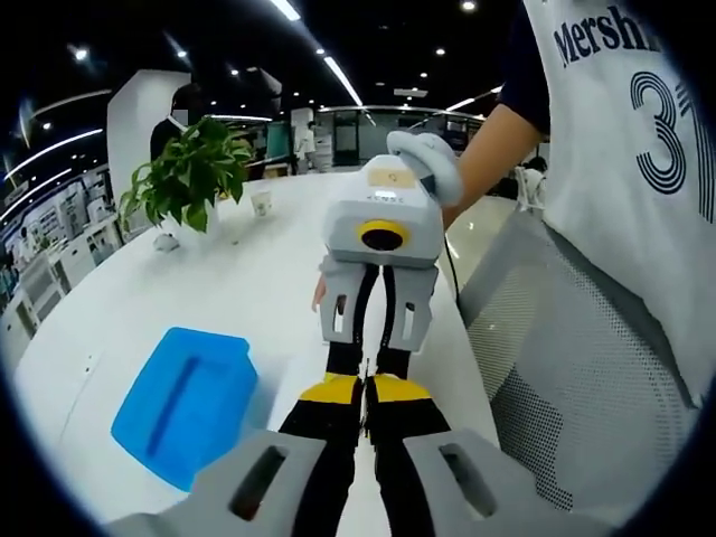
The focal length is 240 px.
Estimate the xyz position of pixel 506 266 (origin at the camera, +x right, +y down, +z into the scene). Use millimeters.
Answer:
(190, -3, 269)

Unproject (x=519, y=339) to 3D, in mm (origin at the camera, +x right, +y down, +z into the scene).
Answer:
(181, 80, 217)

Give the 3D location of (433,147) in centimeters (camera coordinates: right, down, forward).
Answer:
(4.3, -7.3, 12.3)

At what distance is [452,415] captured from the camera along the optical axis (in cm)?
18.3

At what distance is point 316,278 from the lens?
403mm

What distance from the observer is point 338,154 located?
5.695 metres

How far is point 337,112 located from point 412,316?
6.435 metres

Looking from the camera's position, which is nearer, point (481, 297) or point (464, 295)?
point (481, 297)

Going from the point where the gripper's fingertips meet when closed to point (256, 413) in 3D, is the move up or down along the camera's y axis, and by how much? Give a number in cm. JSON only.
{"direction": "down", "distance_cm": 8.6}

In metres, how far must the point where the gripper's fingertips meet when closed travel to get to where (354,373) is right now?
0.034

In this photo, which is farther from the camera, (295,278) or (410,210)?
(295,278)

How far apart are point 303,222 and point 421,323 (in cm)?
56.9

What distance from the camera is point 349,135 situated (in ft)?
17.861

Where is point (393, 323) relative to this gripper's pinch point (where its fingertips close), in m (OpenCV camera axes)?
(0.018, -0.022, 0.039)

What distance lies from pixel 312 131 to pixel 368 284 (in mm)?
6408

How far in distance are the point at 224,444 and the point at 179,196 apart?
50.9 cm

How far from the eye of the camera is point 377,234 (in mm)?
124

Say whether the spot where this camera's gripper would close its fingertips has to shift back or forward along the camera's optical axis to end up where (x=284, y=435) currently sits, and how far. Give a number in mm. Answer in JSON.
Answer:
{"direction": "back", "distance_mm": 62}

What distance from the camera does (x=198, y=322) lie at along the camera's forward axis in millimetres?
294

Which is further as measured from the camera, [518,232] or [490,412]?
[518,232]

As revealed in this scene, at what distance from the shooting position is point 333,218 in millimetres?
124

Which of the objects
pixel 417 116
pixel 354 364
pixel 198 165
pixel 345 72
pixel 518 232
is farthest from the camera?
pixel 417 116

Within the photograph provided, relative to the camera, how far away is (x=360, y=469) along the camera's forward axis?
0.472 feet

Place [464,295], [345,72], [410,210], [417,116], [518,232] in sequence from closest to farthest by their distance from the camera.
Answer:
[410,210] → [518,232] → [464,295] → [345,72] → [417,116]

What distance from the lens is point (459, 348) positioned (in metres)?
0.258

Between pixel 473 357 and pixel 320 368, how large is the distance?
178mm

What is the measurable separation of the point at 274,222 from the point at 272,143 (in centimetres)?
117.8
